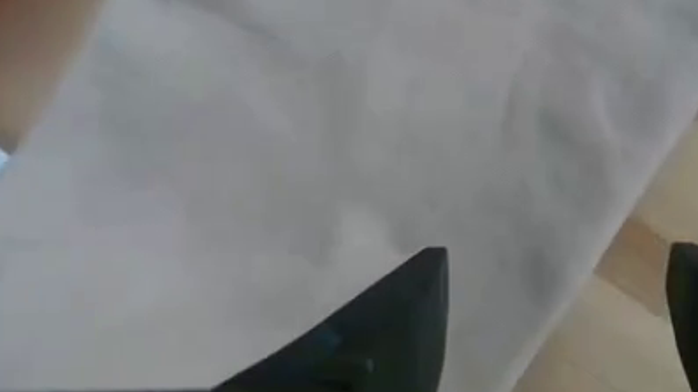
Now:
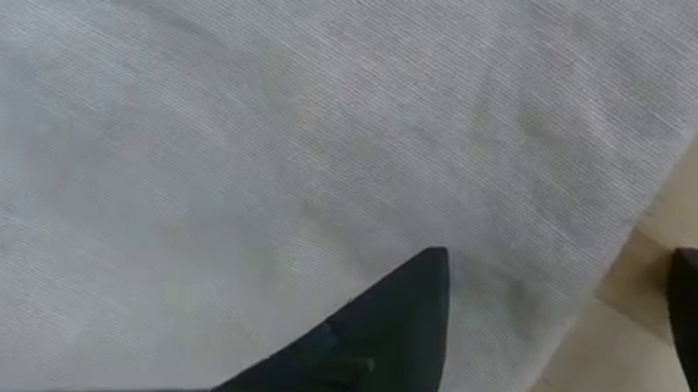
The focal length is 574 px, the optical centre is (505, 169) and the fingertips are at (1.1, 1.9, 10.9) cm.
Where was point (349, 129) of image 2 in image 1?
[401, 126]
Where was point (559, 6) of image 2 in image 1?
[579, 32]
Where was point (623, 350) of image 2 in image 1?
[625, 323]
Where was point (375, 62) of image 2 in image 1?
[428, 73]
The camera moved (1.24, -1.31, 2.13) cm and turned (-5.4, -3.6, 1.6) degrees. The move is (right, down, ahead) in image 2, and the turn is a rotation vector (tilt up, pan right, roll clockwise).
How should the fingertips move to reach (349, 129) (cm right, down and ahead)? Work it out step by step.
Same point in image 1: (401, 126)
Lens distortion: small
Corrected for the turn = (401, 126) rotated by (5.4, 3.6, -1.6) degrees = (435, 74)
Shift in x = 435 - 349 = 86 px
Pixels from centre = 435 - 505 = -70 px
Depth = (focal length * move right - pixels from centre * move ahead) / shift = (574 * 1.24 - (-70) * 2.13) / 86 = (711.76 - (-149.1)) / 86 = 860.86 / 86 = 10.0 cm
Right of the camera = (x - centre x) * depth / focal length = (349 - 505) * 10.0 / 574 = -2.7 cm
Down from the camera = (y - centre y) * depth / focal length = (129 - 169) * 10.0 / 574 = -0.7 cm
Offset = (right, down, depth) - fingertips = (-2.7, -0.7, 10.0) - (1.1, 1.9, 10.9) = (-3.8, -2.6, -0.9) cm
If I closed now, would that point be between the fingertips? no
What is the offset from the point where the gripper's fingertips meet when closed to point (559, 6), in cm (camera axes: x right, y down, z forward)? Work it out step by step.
Same point in image 1: (579, 32)
Lens distortion: small
Corrected for the turn = (579, 32) rotated by (5.4, 3.6, -1.6) degrees = (614, -31)
Shift in x = 614 - 559 = 55 px
Pixels from centre = 614 - 505 = 109 px
Depth = (focal length * move right - pixels from centre * move ahead) / shift = (574 * 1.24 - 109 * 2.13) / 55 = (711.76 - 232.17) / 55 = 479.59 / 55 = 8.7 cm
Right of the camera = (x - centre x) * depth / focal length = (559 - 505) * 8.7 / 574 = 0.8 cm
Down from the camera = (y - centre y) * depth / focal length = (6 - 169) * 8.7 / 574 = -2.5 cm
Offset = (right, down, depth) - fingertips = (0.8, -2.5, 8.7) - (1.1, 1.9, 10.9) = (-0.3, -4.4, -2.2) cm
If I closed now, would that point be between the fingertips? no
